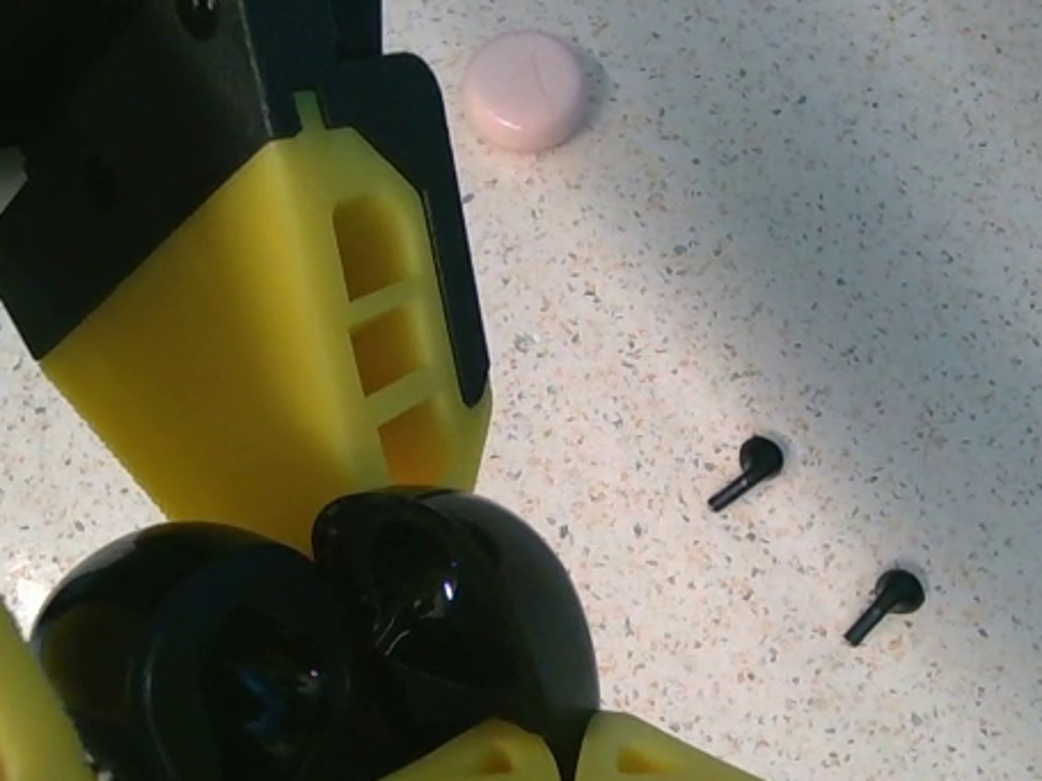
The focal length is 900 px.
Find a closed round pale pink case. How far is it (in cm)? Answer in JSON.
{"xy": [525, 95], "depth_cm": 34.1}
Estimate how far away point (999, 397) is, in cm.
33.4
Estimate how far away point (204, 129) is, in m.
0.086
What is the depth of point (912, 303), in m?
0.343
